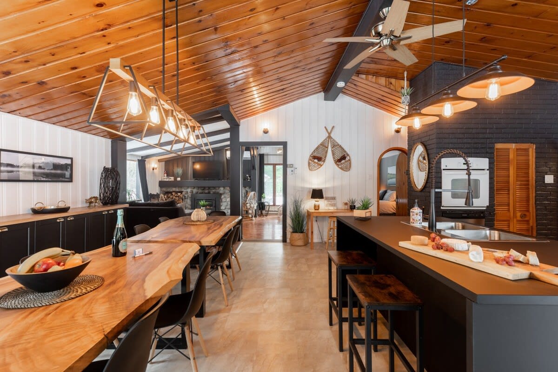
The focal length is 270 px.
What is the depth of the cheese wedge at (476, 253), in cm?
123.4
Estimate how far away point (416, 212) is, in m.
2.453
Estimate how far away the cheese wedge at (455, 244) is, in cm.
144.1
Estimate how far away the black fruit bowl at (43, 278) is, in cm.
111.1
